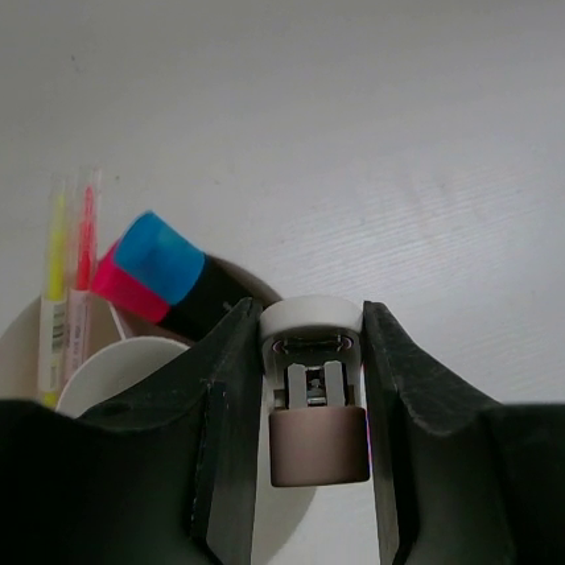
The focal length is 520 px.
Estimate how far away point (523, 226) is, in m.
0.36
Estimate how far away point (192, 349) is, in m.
0.10
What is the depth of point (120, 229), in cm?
32.6
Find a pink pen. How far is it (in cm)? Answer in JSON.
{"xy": [85, 215], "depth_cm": 20.9}
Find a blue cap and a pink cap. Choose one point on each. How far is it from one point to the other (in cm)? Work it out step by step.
Blue cap: at (152, 254), depth ≈ 20.6 cm
Pink cap: at (114, 284), depth ≈ 21.1 cm
Difference in the image plane ≈ 2.2 cm
Depth difference = 21.1 - 20.6 = 0.5 cm
Distance = √(difference in the image plane² + depth difference²) = √(2.2² + 0.5²) = 2.3 cm
